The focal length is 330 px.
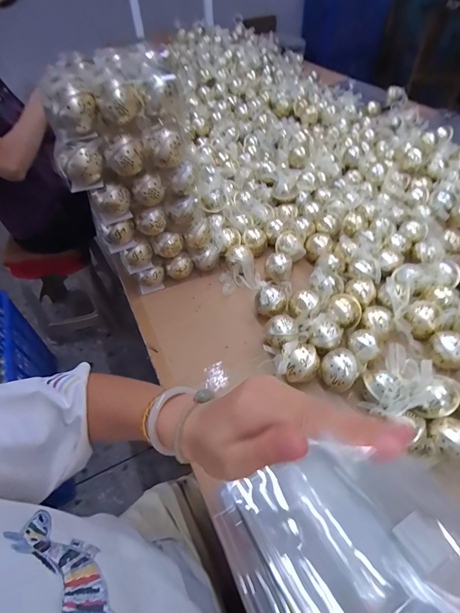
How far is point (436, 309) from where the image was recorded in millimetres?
505

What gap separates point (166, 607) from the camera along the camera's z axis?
307 mm

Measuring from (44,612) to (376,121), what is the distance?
1.159m

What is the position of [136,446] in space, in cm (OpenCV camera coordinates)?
(-35.2, 52.7, 122.2)

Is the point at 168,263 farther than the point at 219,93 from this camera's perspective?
No

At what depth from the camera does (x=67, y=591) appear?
0.729 ft

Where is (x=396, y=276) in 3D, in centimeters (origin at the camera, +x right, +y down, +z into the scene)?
(29.8, -5.4, 58.2)

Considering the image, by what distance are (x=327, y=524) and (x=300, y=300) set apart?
0.307 metres

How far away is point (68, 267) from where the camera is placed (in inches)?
50.68

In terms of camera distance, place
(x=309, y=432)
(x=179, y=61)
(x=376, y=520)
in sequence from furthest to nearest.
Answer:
1. (x=179, y=61)
2. (x=376, y=520)
3. (x=309, y=432)

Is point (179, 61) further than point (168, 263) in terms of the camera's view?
Yes

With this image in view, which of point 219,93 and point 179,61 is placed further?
point 179,61

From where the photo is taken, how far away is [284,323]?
1.642ft

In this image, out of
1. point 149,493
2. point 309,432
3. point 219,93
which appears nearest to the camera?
point 309,432

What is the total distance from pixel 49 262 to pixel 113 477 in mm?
835

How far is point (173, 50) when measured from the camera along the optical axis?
1.181m

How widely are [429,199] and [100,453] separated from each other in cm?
130.0

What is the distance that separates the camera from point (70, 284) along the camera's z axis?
1.694 m

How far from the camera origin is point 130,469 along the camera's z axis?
1.182 metres

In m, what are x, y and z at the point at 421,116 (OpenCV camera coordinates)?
(0.586, -0.582, 0.997)

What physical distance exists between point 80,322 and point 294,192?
1206 millimetres

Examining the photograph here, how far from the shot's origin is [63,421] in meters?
0.318

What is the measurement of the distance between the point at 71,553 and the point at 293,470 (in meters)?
0.243
